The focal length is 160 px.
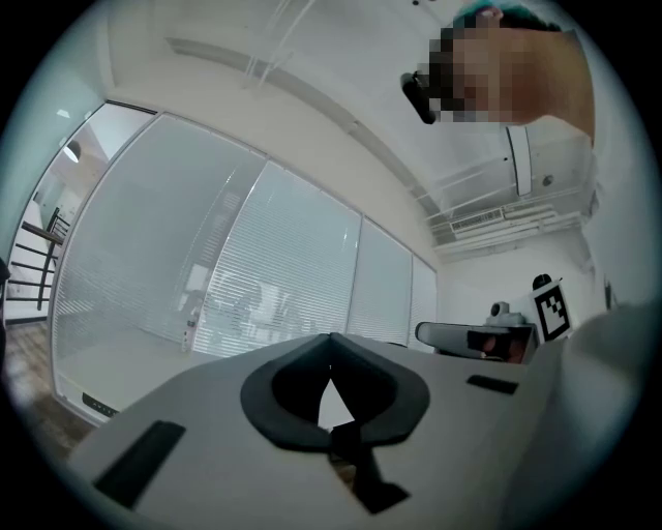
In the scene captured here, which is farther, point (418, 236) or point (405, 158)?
point (418, 236)

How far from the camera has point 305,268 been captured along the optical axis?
3.988 feet

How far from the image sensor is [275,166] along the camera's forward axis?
3.913 feet

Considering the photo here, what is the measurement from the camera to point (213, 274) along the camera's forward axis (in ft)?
2.73

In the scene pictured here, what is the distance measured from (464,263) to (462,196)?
56.16 inches

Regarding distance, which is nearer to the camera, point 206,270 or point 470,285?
point 206,270

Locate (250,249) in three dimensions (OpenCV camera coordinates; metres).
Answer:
(-0.551, -0.095, 0.995)

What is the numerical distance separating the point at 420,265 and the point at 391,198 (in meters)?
1.23

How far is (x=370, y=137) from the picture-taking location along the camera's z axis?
6.250ft

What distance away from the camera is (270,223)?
110.6 cm

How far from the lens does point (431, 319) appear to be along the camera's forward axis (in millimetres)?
2517

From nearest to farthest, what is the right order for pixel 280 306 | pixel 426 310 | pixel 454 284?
pixel 280 306 → pixel 426 310 → pixel 454 284

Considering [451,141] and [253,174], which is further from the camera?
[451,141]

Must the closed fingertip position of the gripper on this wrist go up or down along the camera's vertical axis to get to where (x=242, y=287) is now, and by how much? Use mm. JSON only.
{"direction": "down", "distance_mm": 98}

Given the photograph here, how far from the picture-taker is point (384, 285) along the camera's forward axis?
1.75m

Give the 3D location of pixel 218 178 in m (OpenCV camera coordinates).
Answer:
(-0.817, -0.620, 0.903)

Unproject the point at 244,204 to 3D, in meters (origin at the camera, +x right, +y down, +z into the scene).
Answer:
(-0.630, -0.432, 1.007)

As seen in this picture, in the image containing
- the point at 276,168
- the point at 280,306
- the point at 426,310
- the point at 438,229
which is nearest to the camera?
the point at 280,306

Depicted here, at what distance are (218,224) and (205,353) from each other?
0.82 meters

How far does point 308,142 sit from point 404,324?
2.52 metres

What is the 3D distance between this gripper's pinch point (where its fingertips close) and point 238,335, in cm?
103.2

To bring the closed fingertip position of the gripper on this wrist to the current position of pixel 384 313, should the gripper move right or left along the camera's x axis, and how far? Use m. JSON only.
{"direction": "right", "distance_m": 0.591}

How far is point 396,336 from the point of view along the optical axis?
1.77m

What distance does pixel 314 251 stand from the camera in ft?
4.24

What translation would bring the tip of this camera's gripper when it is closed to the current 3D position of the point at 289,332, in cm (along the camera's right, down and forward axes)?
(-31.3, 44.3, 93.8)

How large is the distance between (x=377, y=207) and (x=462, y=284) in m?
2.54

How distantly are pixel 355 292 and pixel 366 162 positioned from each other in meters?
1.87
